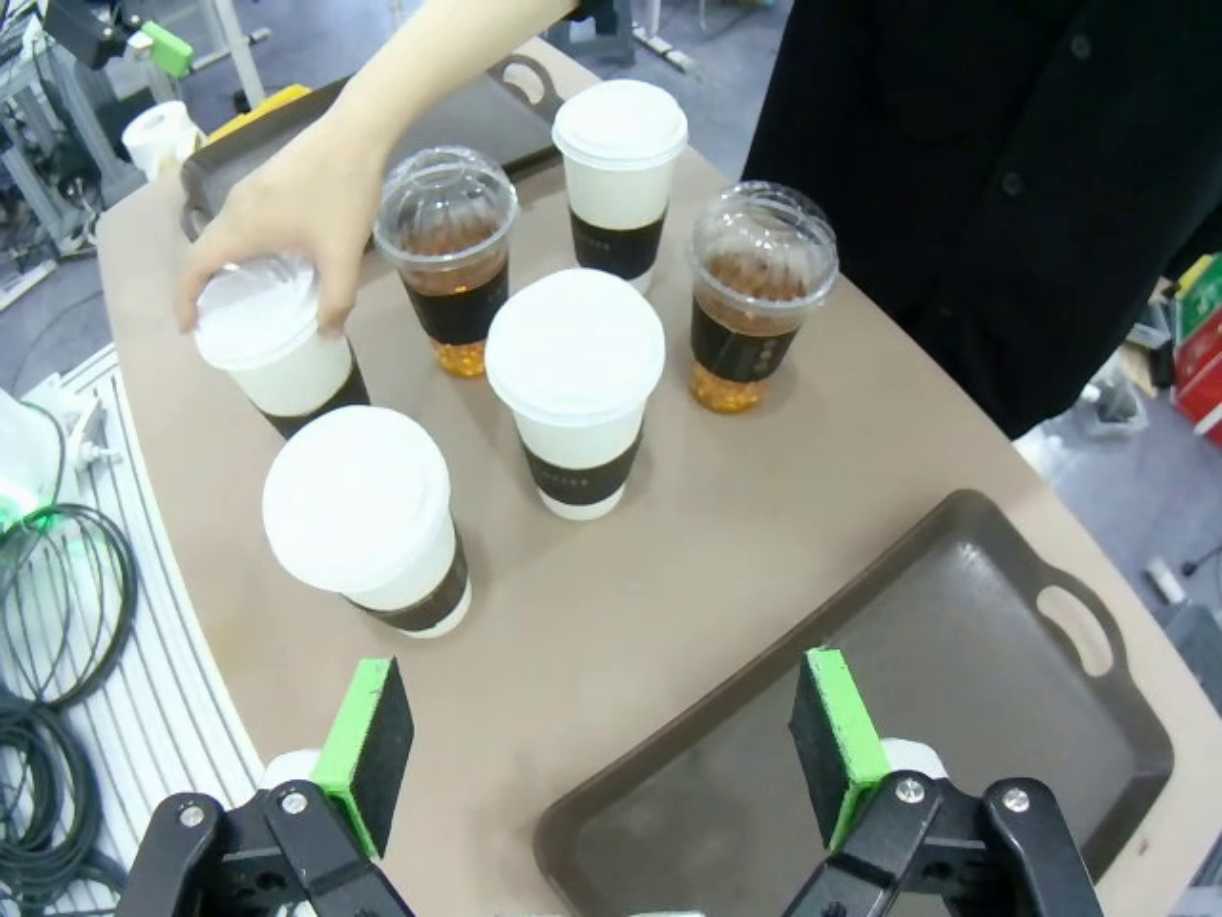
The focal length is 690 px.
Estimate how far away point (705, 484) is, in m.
0.483
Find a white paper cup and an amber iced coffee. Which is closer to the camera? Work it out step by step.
White paper cup: pixel (358, 524), depth ≈ 28.6 cm
Amber iced coffee: pixel (760, 249), depth ≈ 36.1 cm
Compare the depths: 28.6 < 36.1
Closer to the camera: white paper cup
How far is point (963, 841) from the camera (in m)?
0.082
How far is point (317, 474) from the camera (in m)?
0.296
